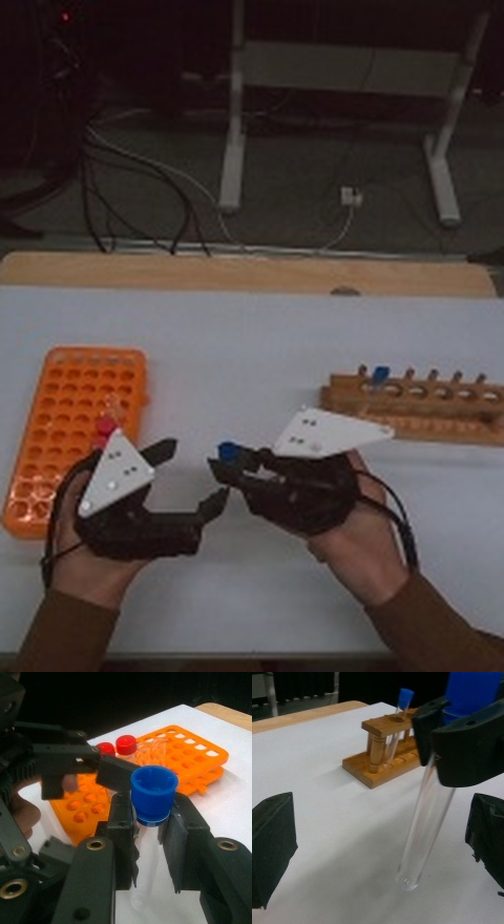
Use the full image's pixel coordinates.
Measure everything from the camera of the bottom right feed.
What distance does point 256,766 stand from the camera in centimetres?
32.3

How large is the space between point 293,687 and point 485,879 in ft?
8.003

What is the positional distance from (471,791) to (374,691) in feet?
3.680

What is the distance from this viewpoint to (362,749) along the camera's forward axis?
0.407 metres

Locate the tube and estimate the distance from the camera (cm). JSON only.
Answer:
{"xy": [423, 824], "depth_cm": 10.7}

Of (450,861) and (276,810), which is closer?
(276,810)

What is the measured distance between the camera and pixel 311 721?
0.471 m

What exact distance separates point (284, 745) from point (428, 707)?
34.1 centimetres

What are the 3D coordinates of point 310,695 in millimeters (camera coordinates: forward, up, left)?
(2344, 1083, 717)

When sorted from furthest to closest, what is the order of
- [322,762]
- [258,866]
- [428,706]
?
[322,762] > [428,706] > [258,866]

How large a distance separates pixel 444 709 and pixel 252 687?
1.847 m

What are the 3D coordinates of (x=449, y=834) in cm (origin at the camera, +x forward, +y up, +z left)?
(27.6, -4.3, -8.3)

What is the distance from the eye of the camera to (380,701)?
128.1 cm

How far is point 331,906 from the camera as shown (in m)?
0.188

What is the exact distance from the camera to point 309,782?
12.20 inches

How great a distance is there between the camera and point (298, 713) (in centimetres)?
54.2

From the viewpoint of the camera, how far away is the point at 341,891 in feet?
0.653

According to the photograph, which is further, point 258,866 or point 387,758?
point 387,758
